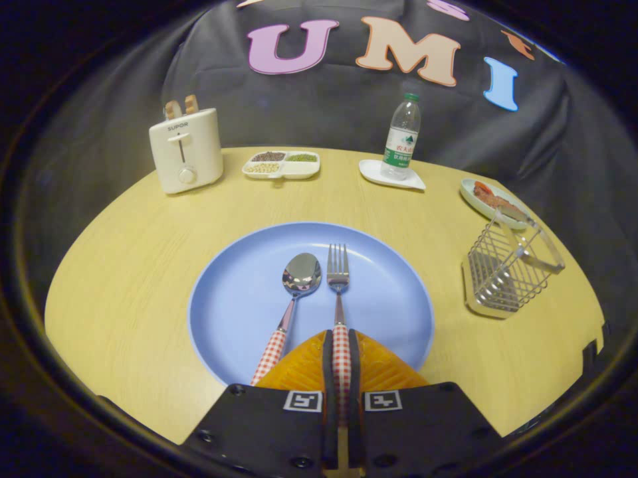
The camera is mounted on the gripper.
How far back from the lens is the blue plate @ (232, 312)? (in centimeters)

roughly 16.9 cm

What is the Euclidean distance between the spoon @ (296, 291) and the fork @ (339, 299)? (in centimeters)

roughly 3.9 cm

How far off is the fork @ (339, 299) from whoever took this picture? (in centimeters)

roughly 17.4 cm

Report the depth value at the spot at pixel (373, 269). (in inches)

roughly 8.4 in

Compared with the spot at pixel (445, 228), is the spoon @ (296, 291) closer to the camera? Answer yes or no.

yes

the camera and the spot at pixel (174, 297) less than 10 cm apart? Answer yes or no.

no

